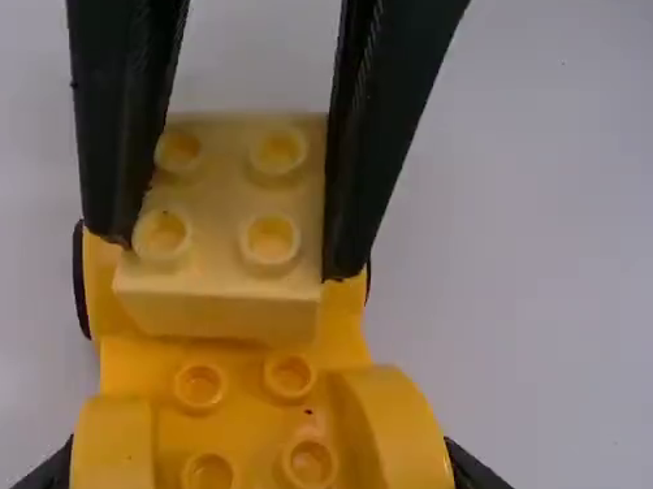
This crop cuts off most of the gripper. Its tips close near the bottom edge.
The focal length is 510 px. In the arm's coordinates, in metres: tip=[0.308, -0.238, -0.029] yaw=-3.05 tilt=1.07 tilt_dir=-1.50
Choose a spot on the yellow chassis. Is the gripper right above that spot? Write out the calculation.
Yellow chassis: pixel (194, 423)
Spot straight below the gripper: (259, 467)
Offset right in the image ≈ -0.012 m
Offset up in the image ≈ 0.003 m
Image right, in the arm's axes = (cos(yaw), sin(yaw)) = (cos(-3.05), sin(-3.05)) = (-0.996, -0.091)
Image up, in the arm's axes = (-sin(yaw), cos(yaw)) = (0.091, -0.996)
Move = offset right × image right + offset up × image up = -0.012 × (-0.996, -0.091) + 0.003 × (0.091, -0.996) = (0.012, -0.002) m
Goal = tip + move = (0.308, -0.238) + (0.012, -0.002) = (0.320, -0.240) m
Distance to move = √(0.012² + (-0.002)²) = 0.012 m
Lined up (within 0.02 m)? 0.012 < 0.02, so yes
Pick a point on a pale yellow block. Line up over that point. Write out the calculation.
Pale yellow block: pixel (217, 187)
Spot straight below the gripper: (259, 467)
Offset right in the image ≈ -0.009 m
Offset up in the image ≈ 0.034 m
Image right, in the arm's axes = (cos(yaw), sin(yaw)) = (cos(-3.05), sin(-3.05)) = (-0.996, -0.091)
Image up, in the arm's axes = (-sin(yaw), cos(yaw)) = (0.091, -0.996)
Move = offset right × image right + offset up × image up = -0.009 × (-0.996, -0.091) + 0.034 × (0.091, -0.996) = (0.012, -0.033) m
Goal = tip + move = (0.308, -0.238) + (0.012, -0.033) = (0.320, -0.271) m
Distance to move = √(0.012² + (-0.033)²) = 0.035 m
Lined up before moving (within 0.02 m)? 0.035 ≥ 0.02, so no
